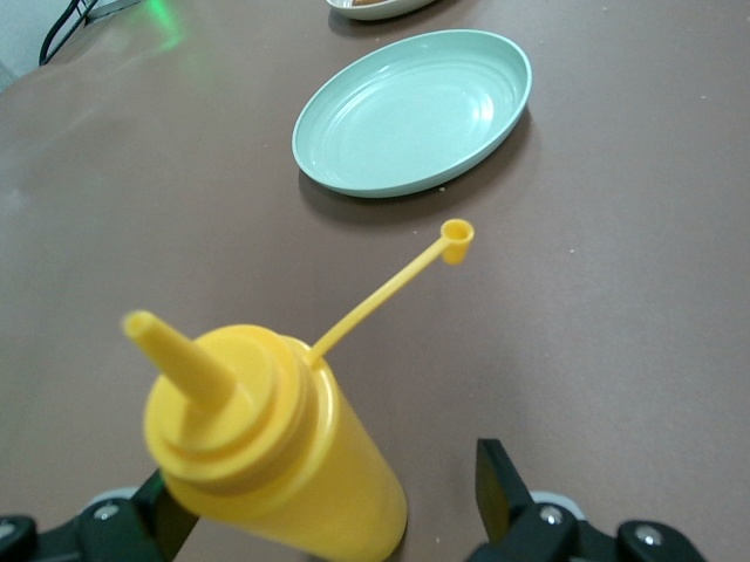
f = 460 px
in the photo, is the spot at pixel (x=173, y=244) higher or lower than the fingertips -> higher
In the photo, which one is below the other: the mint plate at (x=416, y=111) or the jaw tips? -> the jaw tips
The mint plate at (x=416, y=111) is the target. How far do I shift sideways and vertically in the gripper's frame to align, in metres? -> right 0.046 m and up 0.179 m
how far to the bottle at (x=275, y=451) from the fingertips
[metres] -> 0.078 m
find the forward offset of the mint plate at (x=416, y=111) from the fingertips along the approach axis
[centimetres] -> 24.5 cm
